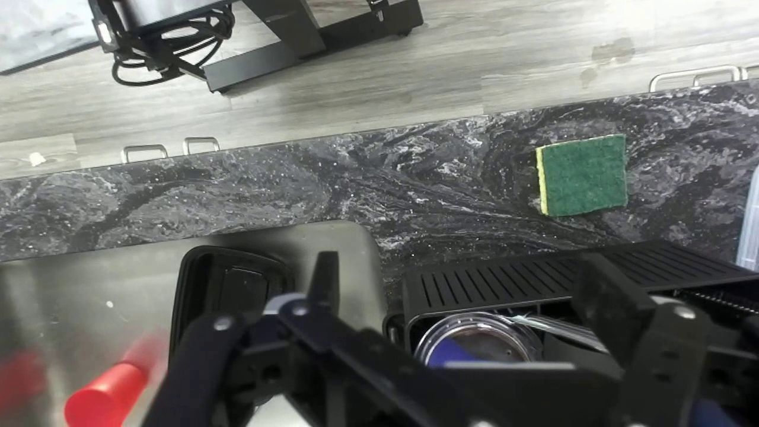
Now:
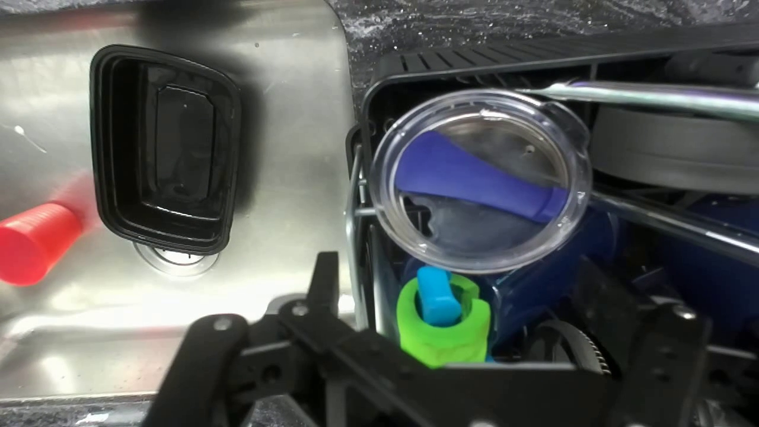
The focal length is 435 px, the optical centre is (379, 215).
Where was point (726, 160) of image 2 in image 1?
[606, 373]
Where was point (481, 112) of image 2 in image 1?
[477, 325]
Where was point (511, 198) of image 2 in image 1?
hidden
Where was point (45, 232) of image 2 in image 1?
[121, 389]
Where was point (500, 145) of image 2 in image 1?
[491, 348]
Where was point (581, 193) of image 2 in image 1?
hidden
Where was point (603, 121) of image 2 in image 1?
[548, 340]
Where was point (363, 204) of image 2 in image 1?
hidden
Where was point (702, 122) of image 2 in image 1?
[591, 352]
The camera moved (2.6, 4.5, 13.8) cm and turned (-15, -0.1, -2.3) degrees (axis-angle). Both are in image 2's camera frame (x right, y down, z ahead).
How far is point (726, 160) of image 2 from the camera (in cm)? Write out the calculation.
Same point in image 1: (606, 373)
Lens distortion: small
Corrected for the turn = (606, 373) rotated by (15, 0.1, 2.3) degrees = (590, 261)
Parallax in x = 590 - 726 = -136 px
Pixels from centre = 590 - 379 = 211 px
Depth = (focal length × move right - pixels from centre × move ahead) / parallax = (435 × 2.6 - 211 × 13.8) / (-136) = (1131 - 2911.8) / (-136) = -1780.8 / (-136) = 13.1 cm
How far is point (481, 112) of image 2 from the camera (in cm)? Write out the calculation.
Same point in image 1: (477, 325)
Lens distortion: small
Corrected for the turn = (477, 325) rotated by (15, 0.1, 2.3) degrees = (473, 213)
Parallax in y = 213 - 112 = 101 px
Pixels from centre = 213 - 215 = -2 px
Depth = (focal length × move down - pixels from centre × move ahead) / parallax = (435 × 4.5 - (-2) × 13.8) / 101 = (1957.5 - (-27.6)) / 101 = 1985.1 / 101 = 19.7 cm
